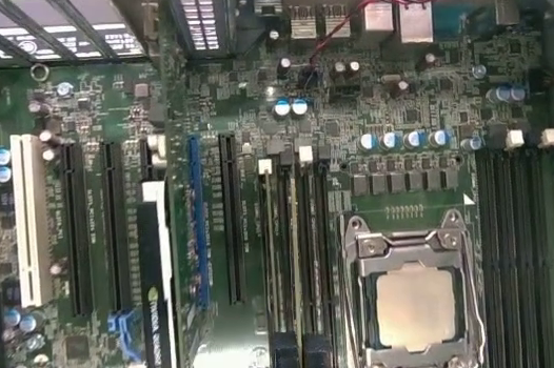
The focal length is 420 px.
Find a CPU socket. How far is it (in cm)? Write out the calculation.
Pixel: (417, 322)
Endpoints: (352, 308), (477, 295)
Size in the image = sqrt((477 - 352)^2 + (308 - 295)^2) = 126 px
Physical size ≈ 7.1 cm
Distance from the camera = focal length * physical size / size in the image = 420 * 7.1 / 126 = 23.7 cm
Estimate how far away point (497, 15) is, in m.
0.213
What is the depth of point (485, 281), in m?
0.236
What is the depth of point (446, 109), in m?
0.235
